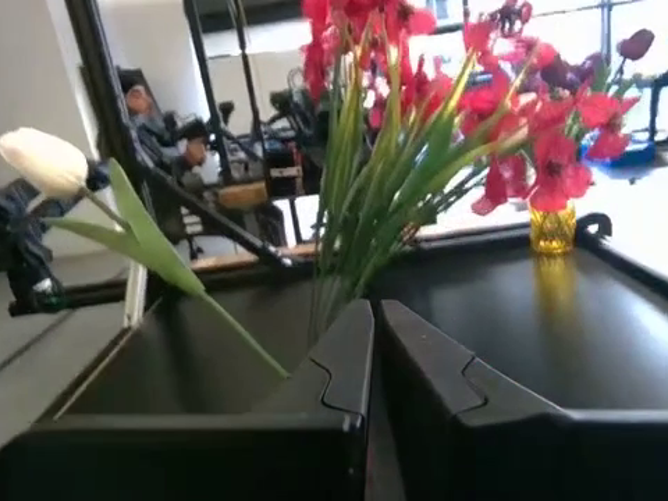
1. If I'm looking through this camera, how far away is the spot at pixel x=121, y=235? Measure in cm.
28.7 cm, roughly.
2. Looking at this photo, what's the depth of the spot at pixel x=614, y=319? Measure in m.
That's 0.507 m.
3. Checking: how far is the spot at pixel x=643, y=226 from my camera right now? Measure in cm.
Its depth is about 299.9 cm.
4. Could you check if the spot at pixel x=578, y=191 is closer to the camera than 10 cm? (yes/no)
No
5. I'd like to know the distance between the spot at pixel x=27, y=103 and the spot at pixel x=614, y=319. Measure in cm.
roughly 460.9 cm
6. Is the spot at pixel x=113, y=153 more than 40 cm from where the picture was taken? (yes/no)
Yes
